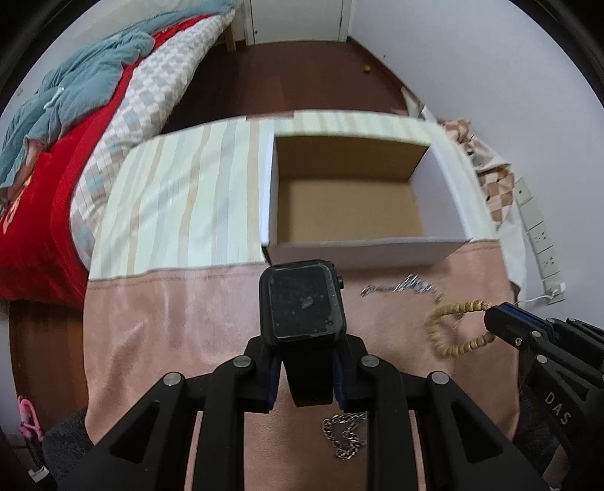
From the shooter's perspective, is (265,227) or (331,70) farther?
(331,70)

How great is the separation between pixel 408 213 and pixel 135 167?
400 mm

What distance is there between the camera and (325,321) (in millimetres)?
82

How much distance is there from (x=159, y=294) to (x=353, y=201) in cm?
23.8

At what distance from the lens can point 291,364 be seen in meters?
0.085

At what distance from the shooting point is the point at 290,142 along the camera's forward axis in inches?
8.57

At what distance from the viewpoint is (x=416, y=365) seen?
0.194m

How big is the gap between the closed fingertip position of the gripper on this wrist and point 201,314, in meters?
0.127

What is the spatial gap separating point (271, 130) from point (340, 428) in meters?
0.372

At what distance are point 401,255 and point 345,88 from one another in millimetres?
1314

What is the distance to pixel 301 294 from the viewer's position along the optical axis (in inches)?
3.47

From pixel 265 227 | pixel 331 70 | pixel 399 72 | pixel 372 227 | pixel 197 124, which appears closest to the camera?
pixel 265 227

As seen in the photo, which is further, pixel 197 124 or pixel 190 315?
pixel 197 124

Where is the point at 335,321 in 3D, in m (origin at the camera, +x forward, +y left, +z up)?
(0.082, -0.012, -0.024)

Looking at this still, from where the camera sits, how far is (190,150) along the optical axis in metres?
0.281

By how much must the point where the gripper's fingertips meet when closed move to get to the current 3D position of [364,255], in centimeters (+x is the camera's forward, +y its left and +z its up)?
(6.5, -5.3, 3.6)

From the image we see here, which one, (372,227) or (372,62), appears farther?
(372,62)

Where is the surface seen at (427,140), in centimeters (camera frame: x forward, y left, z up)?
(30.2, -20.1, 18.8)

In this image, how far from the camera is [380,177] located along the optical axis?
26.5 cm

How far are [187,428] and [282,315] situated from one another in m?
0.056

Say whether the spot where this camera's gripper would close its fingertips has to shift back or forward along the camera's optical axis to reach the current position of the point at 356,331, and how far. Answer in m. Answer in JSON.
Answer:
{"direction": "forward", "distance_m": 0.076}

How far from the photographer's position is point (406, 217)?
24.9 centimetres

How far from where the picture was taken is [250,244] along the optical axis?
0.234 meters

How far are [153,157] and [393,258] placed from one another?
36.2cm

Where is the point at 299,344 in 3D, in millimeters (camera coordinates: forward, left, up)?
(79, 2, -32)

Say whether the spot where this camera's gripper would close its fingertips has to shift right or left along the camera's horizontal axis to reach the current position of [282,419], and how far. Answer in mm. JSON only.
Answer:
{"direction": "left", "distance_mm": 19}

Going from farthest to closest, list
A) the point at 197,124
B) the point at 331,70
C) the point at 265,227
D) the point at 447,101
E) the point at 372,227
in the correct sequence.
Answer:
the point at 331,70
the point at 197,124
the point at 447,101
the point at 372,227
the point at 265,227
